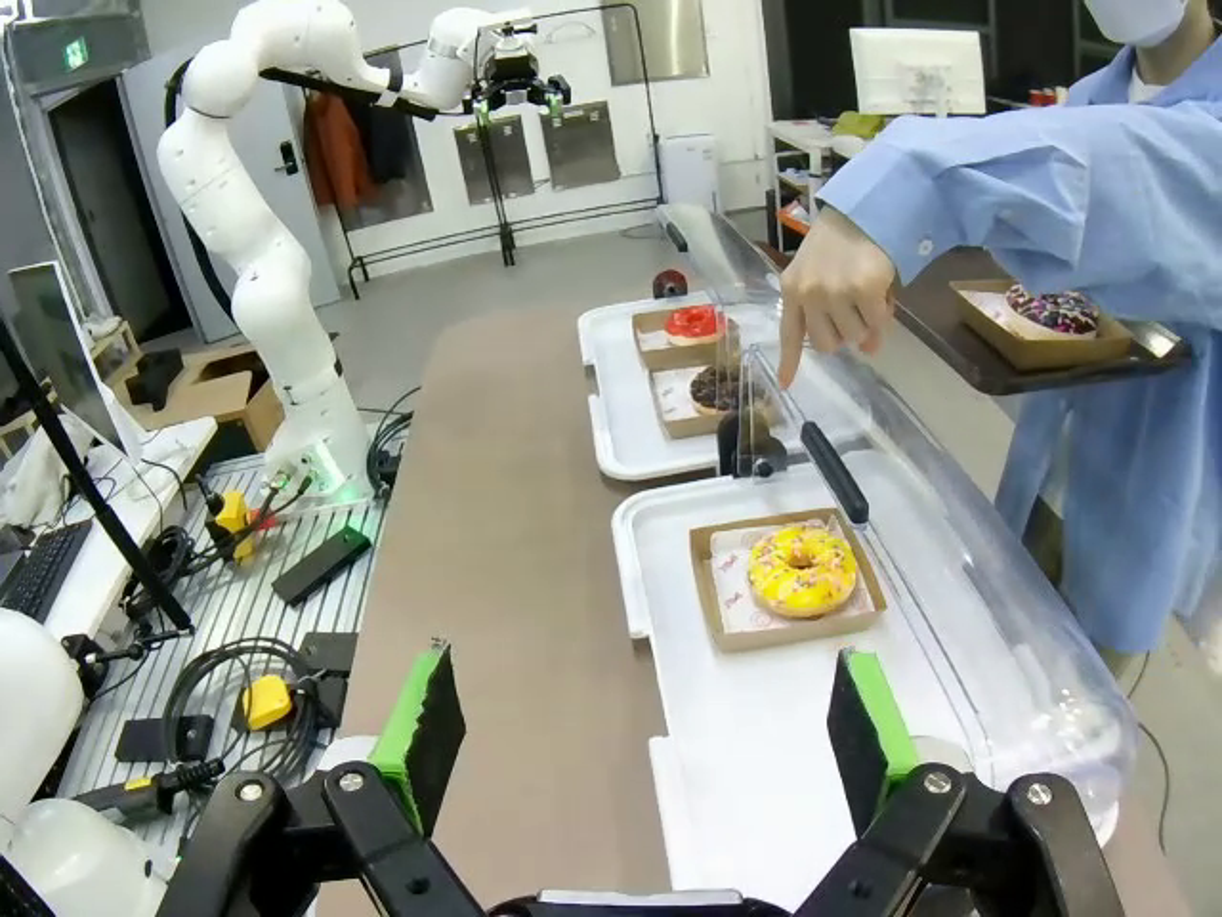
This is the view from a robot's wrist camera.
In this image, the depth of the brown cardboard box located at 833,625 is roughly 52 centimetres.
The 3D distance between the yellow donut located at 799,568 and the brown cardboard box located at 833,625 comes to 7 centimetres.
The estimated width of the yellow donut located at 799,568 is 9 centimetres.
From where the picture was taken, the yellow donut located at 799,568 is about 58 centimetres away.
